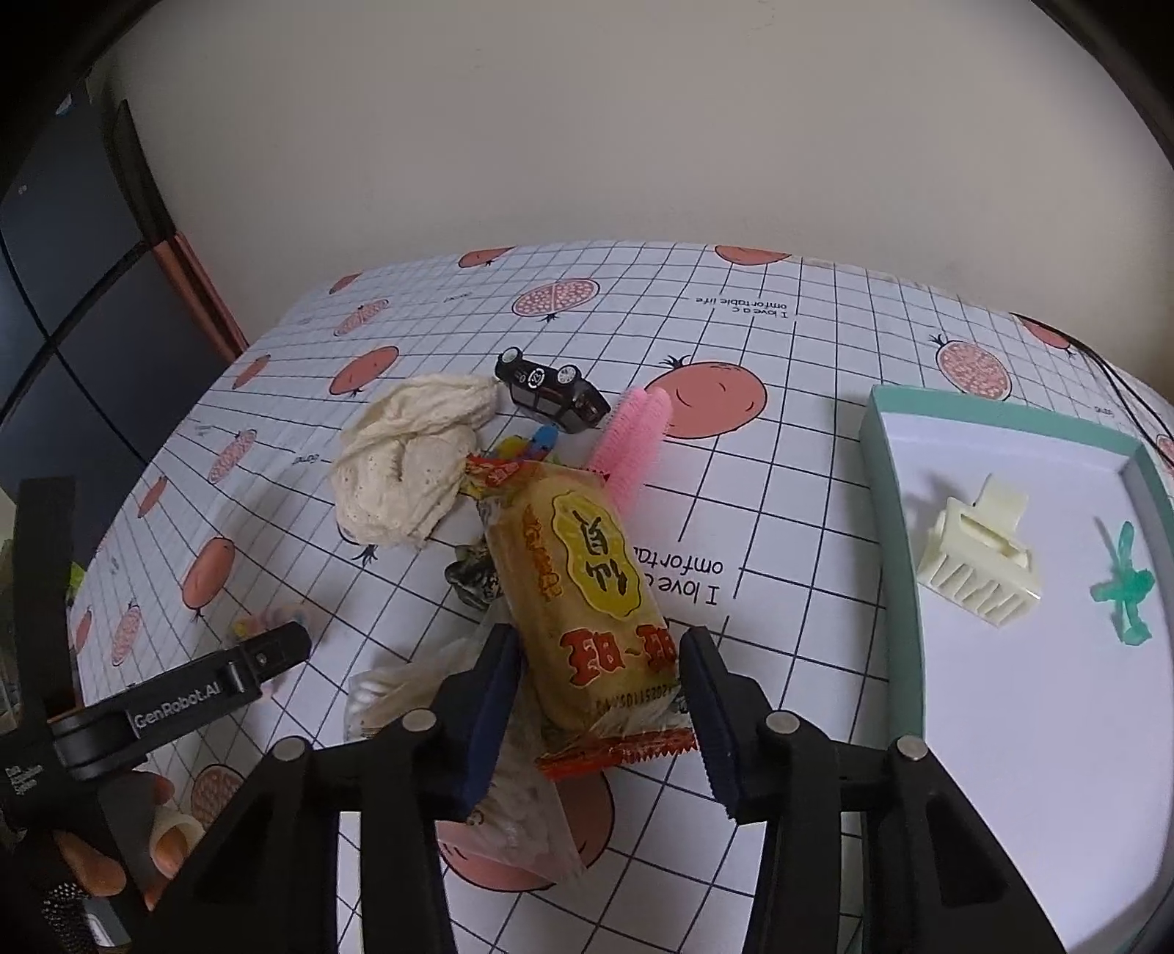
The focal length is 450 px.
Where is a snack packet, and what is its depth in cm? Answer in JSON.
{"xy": [601, 650], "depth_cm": 10.8}
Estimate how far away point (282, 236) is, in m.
0.63
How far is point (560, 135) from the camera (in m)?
0.34
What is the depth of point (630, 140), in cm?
32.0
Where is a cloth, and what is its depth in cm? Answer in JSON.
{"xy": [397, 472], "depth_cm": 21.2}
